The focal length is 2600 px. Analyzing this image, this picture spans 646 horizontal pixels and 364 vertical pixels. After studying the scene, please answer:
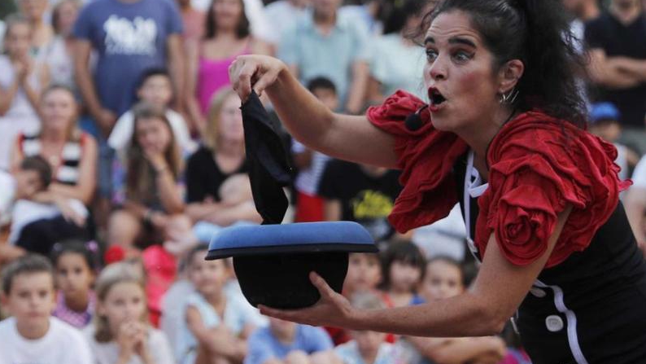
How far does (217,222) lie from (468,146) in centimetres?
810

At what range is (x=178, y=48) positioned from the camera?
1603 cm

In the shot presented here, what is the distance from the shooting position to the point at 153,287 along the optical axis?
13.7 m

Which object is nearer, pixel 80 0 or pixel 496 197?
pixel 496 197

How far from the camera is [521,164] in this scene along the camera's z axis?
17.5 ft

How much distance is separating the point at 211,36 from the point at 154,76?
1.15 meters

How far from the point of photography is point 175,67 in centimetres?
1601

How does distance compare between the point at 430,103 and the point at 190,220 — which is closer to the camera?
the point at 430,103

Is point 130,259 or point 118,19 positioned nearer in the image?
point 130,259

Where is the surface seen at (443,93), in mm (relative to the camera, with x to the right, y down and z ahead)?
(260, -192, 5644)

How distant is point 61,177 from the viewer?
1446 cm

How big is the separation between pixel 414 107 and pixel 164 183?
7.91m

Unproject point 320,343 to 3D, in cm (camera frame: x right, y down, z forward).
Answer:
(-1, 75, 1216)

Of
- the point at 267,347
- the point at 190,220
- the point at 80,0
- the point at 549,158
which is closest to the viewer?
the point at 549,158

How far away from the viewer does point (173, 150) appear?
14510mm

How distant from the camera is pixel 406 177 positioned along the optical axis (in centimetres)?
629

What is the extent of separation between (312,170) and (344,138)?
346 inches

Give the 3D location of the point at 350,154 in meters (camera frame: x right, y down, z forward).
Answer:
(0.07, -0.07, 6.40)

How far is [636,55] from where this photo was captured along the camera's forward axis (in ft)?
55.1

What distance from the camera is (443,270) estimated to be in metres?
12.9

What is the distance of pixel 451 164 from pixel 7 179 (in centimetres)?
820

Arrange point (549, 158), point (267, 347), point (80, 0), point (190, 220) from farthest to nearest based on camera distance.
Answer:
point (80, 0), point (190, 220), point (267, 347), point (549, 158)

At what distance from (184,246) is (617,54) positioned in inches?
161
